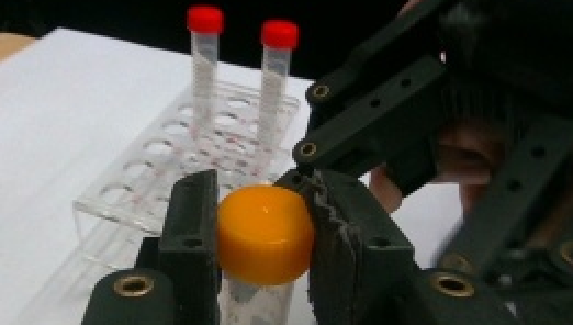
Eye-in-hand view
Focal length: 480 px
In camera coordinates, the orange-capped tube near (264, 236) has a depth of 3.2 inches.
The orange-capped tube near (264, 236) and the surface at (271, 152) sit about 8.1 inches from each other.
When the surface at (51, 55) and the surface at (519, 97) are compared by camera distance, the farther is the surface at (51, 55).
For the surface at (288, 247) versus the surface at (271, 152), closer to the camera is the surface at (288, 247).
